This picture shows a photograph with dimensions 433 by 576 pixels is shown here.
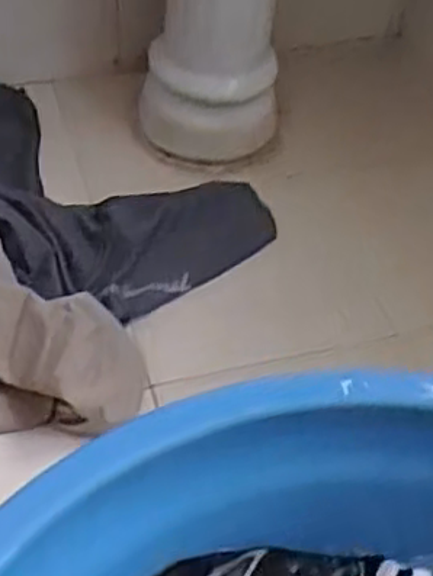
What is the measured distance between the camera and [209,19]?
1147 millimetres

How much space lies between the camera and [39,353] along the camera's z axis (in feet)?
2.979

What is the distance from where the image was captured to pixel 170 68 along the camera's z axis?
1.253 metres

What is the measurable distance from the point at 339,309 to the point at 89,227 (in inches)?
12.92

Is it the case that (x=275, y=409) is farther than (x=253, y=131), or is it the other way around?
(x=253, y=131)

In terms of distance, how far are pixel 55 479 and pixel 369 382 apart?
0.171 meters

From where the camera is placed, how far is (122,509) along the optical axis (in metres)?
0.434

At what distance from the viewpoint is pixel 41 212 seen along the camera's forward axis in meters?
1.102

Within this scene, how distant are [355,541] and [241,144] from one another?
2.796ft

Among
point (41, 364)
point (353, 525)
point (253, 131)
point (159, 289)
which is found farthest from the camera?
point (253, 131)

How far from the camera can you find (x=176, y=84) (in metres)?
1.266

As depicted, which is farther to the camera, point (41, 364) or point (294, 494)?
point (41, 364)

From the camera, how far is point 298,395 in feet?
1.516

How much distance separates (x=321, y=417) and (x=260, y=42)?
2.546 ft

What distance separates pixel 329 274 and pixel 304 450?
0.643 meters

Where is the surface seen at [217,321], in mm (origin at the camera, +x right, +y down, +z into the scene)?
(0, 39, 1065)

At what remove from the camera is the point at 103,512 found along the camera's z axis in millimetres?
427

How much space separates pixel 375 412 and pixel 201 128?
34.85 inches

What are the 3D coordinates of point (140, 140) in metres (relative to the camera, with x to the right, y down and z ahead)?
(-0.122, -0.236, 1.384)

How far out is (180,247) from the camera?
110.9 cm

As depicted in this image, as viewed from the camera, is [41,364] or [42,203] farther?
[42,203]

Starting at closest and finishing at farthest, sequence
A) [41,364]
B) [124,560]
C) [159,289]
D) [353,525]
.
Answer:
[124,560] < [353,525] < [41,364] < [159,289]

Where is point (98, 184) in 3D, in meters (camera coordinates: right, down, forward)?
(-0.180, -0.157, 1.322)
